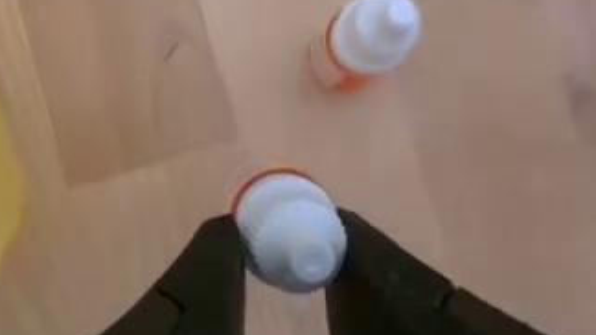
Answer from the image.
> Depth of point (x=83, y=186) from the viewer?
From the viewpoint of this photo, point (x=83, y=186) is 153 mm away.
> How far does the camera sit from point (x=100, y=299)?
The distance from the camera to point (x=100, y=299) is 153 mm.
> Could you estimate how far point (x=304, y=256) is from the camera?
The range from the camera to point (x=304, y=256) is 87 mm.
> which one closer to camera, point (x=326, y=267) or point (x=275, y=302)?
In this photo, of point (x=326, y=267) and point (x=275, y=302), the one closer to the camera is point (x=326, y=267).
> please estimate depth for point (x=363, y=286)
Seen from the camera, point (x=363, y=286) lies at a depth of 81 mm.
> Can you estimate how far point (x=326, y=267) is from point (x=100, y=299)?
Taking depth into account, point (x=100, y=299) and point (x=326, y=267) are 87 mm apart.
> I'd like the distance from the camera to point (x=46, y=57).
The range from the camera to point (x=46, y=57) is 152 mm.
